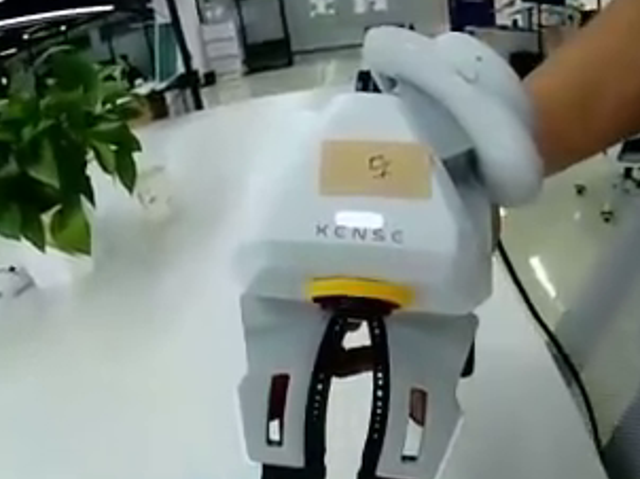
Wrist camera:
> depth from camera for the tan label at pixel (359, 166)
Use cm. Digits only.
10
